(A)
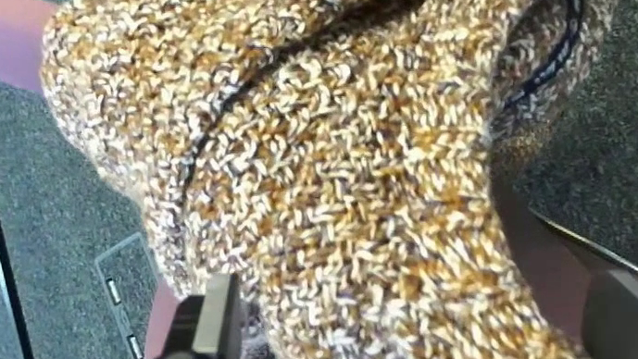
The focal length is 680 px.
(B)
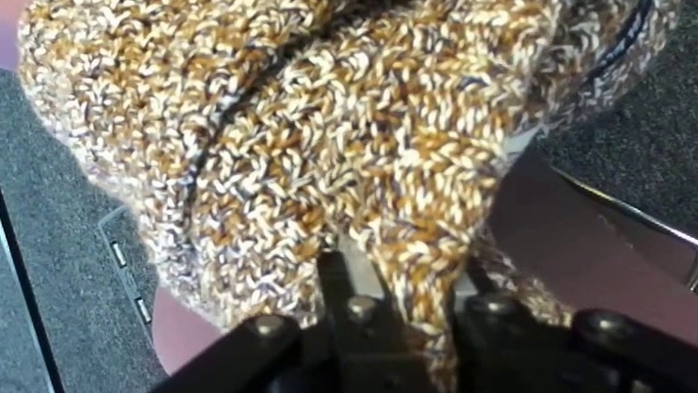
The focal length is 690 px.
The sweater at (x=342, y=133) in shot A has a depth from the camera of 199 mm.
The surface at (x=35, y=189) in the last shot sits 1718 mm from the camera.
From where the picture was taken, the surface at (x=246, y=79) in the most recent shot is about 180 mm away.
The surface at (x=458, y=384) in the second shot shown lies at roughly 133 mm from the camera.
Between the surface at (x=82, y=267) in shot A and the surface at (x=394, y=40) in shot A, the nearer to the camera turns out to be the surface at (x=394, y=40) in shot A.
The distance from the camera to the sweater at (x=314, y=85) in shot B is 181 mm.
